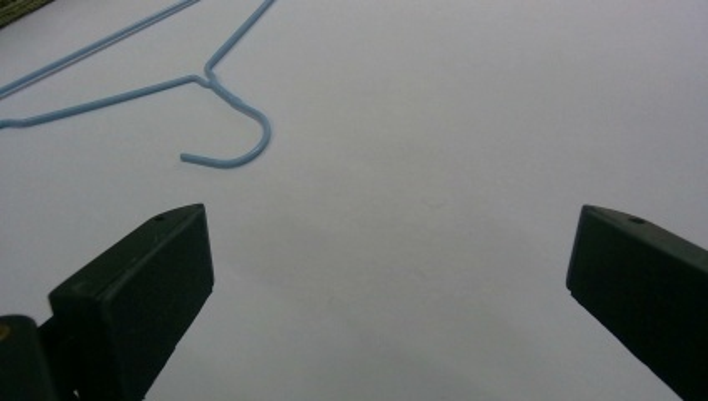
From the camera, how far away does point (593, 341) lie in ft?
0.536

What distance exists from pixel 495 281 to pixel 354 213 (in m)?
0.082

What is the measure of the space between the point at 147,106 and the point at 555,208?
28.2 centimetres

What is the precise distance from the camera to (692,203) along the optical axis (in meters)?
0.197

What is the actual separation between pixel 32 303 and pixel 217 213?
106mm

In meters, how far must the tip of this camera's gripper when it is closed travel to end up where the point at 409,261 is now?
0.085

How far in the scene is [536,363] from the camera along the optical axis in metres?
0.161

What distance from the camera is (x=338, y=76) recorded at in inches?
10.64

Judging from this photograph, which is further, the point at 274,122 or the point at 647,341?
the point at 274,122

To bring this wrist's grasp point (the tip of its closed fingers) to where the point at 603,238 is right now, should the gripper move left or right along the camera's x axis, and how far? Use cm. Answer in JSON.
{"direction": "right", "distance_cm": 4.8}

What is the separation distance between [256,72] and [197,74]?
1.85 inches

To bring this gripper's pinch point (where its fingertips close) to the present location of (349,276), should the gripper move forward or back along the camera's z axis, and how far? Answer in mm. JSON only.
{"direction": "forward", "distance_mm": 76}

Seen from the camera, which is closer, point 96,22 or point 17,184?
point 17,184

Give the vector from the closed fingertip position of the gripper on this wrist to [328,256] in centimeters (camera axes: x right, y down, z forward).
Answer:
(-2.2, 2.4, 8.3)

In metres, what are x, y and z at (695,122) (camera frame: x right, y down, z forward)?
(0.215, -0.049, 0.227)

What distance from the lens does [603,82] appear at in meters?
0.250

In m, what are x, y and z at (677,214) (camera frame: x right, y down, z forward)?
(0.175, 0.008, 0.194)

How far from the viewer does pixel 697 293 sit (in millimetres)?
64

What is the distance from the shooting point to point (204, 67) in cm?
28.3

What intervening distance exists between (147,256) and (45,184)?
234 millimetres

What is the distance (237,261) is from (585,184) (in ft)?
0.660

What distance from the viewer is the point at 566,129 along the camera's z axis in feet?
0.754

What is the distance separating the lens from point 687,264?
0.065 m

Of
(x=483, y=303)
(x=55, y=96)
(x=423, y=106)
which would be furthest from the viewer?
(x=55, y=96)

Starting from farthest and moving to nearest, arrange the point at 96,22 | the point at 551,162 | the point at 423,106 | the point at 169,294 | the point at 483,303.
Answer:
the point at 96,22
the point at 423,106
the point at 551,162
the point at 483,303
the point at 169,294

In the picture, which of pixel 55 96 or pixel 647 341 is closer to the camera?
pixel 647 341

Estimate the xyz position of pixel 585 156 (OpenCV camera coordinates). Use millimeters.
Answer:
(140, -27, 218)
